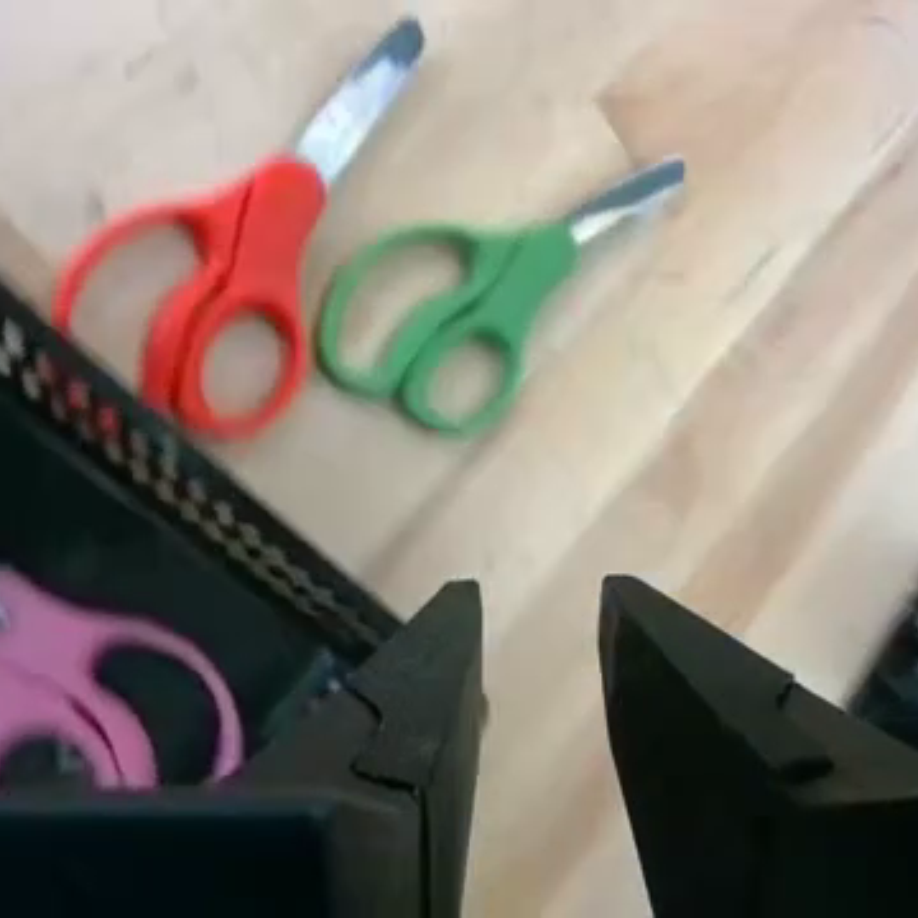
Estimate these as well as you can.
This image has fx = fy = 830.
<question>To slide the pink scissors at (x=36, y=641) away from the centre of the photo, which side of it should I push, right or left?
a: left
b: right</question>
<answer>b: right</answer>
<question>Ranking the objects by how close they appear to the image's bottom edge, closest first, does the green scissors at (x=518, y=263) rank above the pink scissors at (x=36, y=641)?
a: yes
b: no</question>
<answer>b: no</answer>
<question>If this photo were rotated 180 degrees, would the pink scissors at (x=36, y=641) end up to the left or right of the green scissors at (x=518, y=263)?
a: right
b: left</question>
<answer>a: right</answer>
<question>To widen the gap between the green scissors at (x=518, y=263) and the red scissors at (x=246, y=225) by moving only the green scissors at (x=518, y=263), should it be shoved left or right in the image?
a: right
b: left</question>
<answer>a: right</answer>
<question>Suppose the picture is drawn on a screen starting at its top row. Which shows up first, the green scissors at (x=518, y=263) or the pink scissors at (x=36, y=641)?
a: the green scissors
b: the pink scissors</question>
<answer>a: the green scissors</answer>
